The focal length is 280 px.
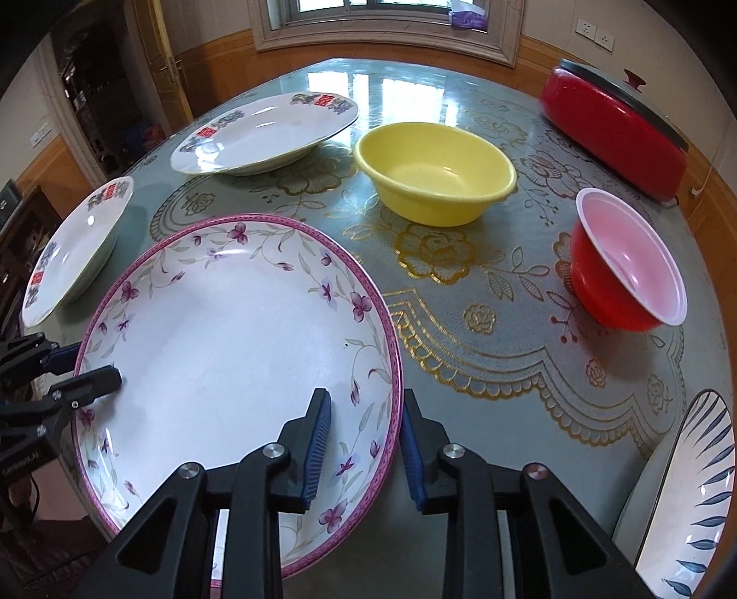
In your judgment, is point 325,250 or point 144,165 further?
point 144,165

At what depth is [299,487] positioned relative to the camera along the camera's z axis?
6.8 centimetres

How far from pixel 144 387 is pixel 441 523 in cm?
18.4

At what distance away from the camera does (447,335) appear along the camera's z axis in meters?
0.154

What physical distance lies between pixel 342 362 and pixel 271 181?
18.9 cm

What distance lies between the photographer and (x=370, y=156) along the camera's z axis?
0.188 meters

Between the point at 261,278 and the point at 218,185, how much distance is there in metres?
0.155

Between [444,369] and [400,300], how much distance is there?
0.156 ft

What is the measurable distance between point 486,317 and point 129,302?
238 millimetres

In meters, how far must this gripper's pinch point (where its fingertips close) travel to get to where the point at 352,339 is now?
0.030

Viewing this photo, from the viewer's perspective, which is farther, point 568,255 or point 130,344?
point 568,255

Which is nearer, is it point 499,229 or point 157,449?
point 157,449

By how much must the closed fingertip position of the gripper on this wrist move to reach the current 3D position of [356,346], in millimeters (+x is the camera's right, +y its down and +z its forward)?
(-4, -24, 8)

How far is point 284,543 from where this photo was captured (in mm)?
90

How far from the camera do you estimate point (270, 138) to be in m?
0.260

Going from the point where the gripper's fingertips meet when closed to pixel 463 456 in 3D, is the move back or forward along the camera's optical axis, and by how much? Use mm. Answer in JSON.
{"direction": "back", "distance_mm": 53}

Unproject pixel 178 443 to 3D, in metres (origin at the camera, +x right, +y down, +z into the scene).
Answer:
(-0.101, 0.067, 0.121)

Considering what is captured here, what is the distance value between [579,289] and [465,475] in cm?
16.3

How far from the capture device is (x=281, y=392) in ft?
0.442

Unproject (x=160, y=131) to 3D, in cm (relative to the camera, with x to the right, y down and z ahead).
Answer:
(-199.7, -187.7, 177.1)

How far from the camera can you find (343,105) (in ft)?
0.793

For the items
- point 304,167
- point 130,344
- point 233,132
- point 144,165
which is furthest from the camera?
point 144,165

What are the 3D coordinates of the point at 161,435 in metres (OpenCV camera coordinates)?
(-0.114, 0.065, 0.122)

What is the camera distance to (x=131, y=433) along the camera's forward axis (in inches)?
4.71

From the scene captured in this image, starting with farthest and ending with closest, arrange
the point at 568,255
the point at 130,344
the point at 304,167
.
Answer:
the point at 304,167 → the point at 568,255 → the point at 130,344

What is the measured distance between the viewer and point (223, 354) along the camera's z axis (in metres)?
0.145

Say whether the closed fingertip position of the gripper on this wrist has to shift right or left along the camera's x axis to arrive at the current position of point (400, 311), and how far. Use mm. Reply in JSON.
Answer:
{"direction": "right", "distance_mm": 21}
